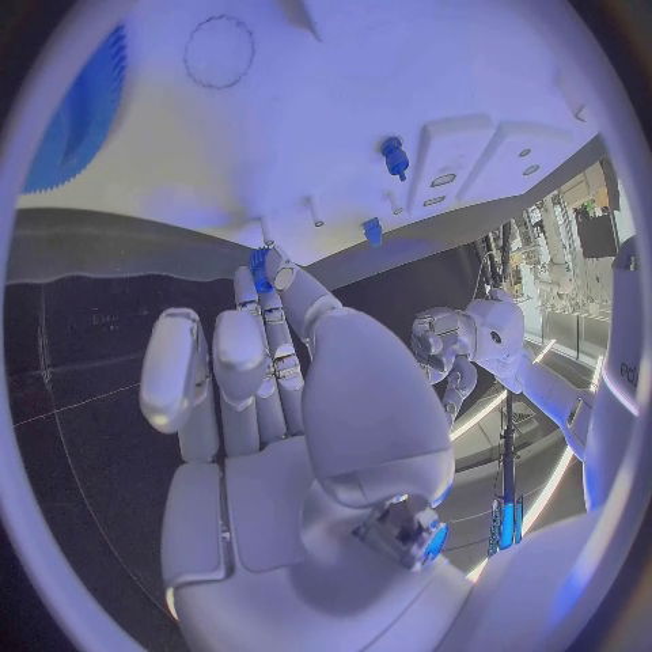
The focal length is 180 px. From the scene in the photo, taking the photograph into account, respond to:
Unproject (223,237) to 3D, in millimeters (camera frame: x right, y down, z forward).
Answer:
(-82, -61, 137)

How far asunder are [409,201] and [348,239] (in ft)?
0.324

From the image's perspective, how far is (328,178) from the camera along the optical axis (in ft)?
0.372

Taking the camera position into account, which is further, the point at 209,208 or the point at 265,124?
the point at 209,208

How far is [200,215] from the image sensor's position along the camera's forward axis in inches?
3.98

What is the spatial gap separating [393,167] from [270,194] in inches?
3.25

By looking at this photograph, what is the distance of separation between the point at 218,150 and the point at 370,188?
0.119 meters

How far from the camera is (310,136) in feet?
0.251

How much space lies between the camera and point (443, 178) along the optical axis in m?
0.117

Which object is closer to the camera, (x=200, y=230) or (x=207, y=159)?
(x=207, y=159)

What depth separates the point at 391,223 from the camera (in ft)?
0.725

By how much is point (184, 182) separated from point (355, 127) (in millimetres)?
95

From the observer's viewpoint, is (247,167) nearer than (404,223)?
Yes

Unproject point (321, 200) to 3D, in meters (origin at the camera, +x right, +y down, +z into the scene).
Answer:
(0.002, -0.082, 0.137)

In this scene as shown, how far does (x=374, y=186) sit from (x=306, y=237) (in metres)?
0.089

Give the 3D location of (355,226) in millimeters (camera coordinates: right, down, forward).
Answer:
(43, -96, 206)

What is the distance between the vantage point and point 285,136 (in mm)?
72

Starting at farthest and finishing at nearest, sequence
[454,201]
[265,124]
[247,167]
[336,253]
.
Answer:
[336,253], [454,201], [247,167], [265,124]

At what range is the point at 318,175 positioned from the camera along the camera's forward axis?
109mm

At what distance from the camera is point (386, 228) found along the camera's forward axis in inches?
9.32

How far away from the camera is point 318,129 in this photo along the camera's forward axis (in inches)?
2.88

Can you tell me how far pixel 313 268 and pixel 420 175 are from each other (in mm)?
233

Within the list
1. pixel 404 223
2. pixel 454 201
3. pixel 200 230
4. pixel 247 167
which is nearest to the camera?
pixel 247 167
